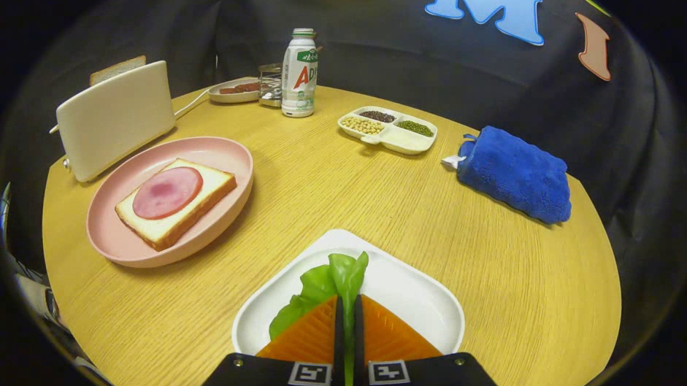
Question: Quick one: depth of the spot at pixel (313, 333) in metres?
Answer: 0.093m

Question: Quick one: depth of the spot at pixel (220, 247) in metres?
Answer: 0.194m

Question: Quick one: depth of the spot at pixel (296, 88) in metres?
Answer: 0.391m

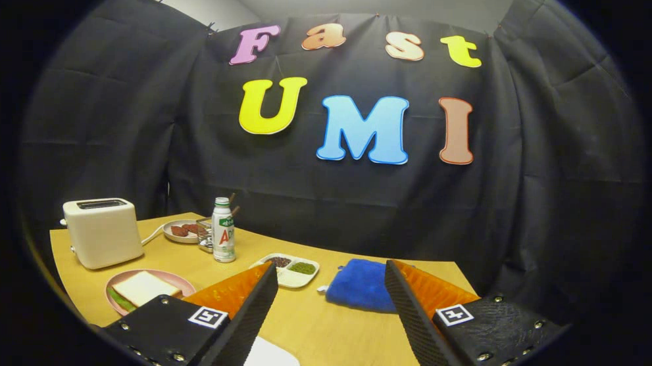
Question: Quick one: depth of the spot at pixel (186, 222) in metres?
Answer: 0.710m

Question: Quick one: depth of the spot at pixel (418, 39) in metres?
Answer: 0.747m

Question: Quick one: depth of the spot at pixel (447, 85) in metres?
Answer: 0.727m

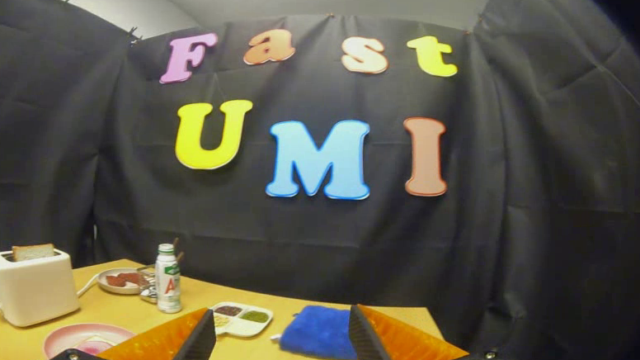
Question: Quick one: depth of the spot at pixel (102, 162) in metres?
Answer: 0.737m

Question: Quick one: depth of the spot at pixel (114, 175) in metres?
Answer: 0.721m

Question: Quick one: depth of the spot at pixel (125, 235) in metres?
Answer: 0.698m

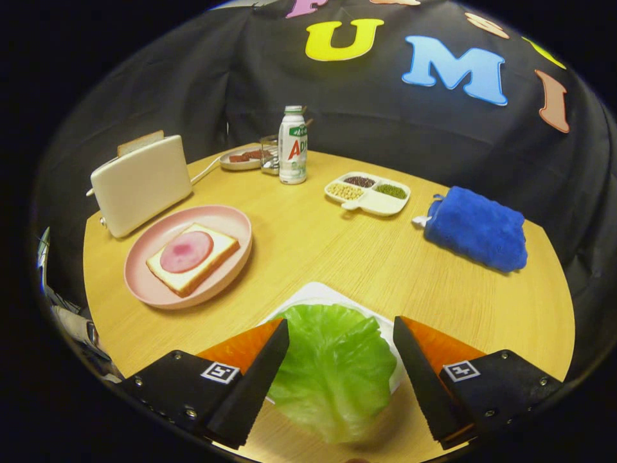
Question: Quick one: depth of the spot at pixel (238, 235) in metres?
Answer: 0.293m

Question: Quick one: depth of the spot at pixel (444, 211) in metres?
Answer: 0.252m

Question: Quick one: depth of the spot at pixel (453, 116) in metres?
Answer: 0.434m

